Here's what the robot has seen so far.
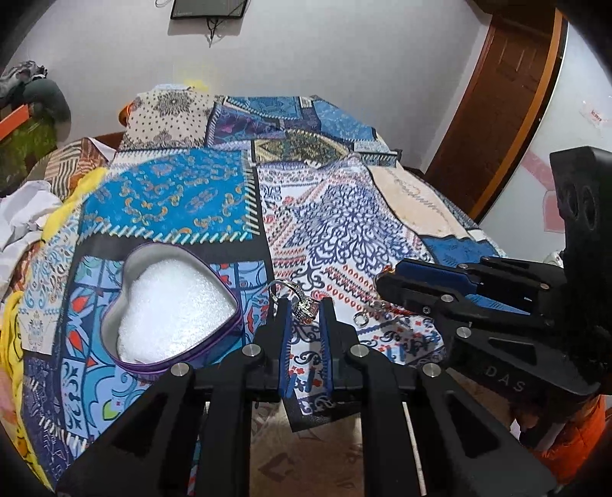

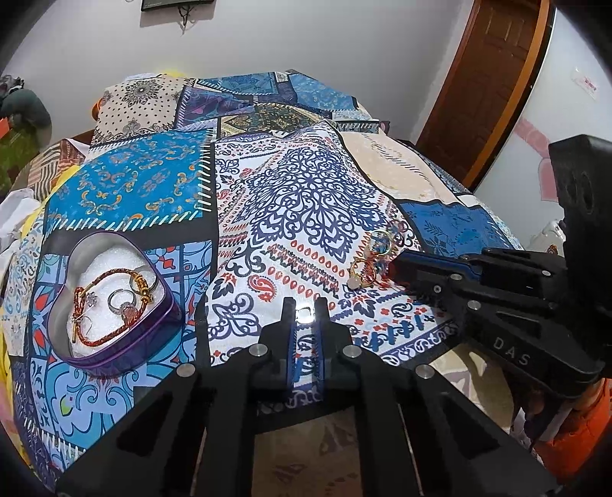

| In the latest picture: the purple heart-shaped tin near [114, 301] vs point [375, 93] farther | point [375, 93] |
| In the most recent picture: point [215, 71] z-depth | 39.6 in |
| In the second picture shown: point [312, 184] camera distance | 7.4 in |
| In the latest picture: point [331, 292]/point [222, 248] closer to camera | point [331, 292] |
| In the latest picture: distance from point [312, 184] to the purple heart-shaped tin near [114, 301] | 6.7 in |
